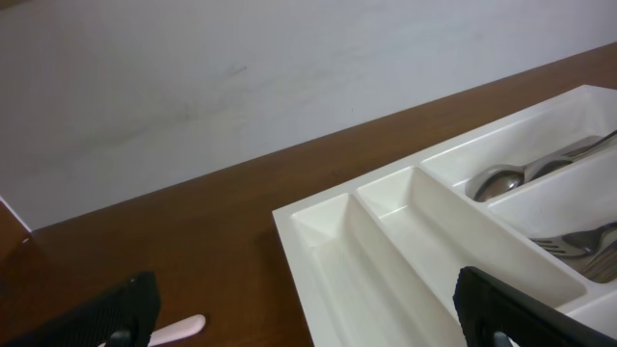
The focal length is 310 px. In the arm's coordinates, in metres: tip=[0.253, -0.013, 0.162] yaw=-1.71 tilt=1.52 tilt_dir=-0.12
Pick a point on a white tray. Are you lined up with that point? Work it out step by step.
White tray: pixel (333, 260)
Spot straight below the gripper: below the picture
Error right in the picture ≈ -0.022 m
Error up in the picture ≈ 0.181 m
Picture right, in the arm's axes = (cos(yaw), sin(yaw)) = (cos(-1.71), sin(-1.71)) = (-0.139, -0.990)
Picture up, in the arm's axes = (-sin(yaw), cos(yaw)) = (0.990, -0.139)
Move = error right * picture right + error up * picture up = -0.022 * (-0.139, -0.990) + 0.181 * (0.990, -0.139) = (0.182, -0.003) m
New position = tip + move = (0.253, -0.013) + (0.182, -0.003) = (0.435, -0.016) m
Distance to move = sqrt(0.182^2 + (-0.003)^2) = 0.182 m
Lined up (within 0.02 m)? 0.182 >= 0.02, so no
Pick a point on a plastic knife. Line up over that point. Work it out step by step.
Plastic knife: pixel (178, 329)
Spot straight below the gripper: below the picture
Error right in the picture ≈ -0.181 m
Error up in the picture ≈ 0.127 m
Picture right, in the arm's axes = (cos(yaw), sin(yaw)) = (cos(-1.71), sin(-1.71)) = (-0.139, -0.990)
Picture up, in the arm's axes = (-sin(yaw), cos(yaw)) = (0.990, -0.139)
Move = error right * picture right + error up * picture up = -0.181 * (-0.139, -0.990) + 0.127 * (0.990, -0.139) = (0.151, 0.162) m
New position = tip + move = (0.253, -0.013) + (0.151, 0.162) = (0.404, 0.149) m
Distance to move = sqrt(0.151^2 + 0.162^2) = 0.221 m
Lined up before the move (within 0.02 m)? 0.221 >= 0.02, so no
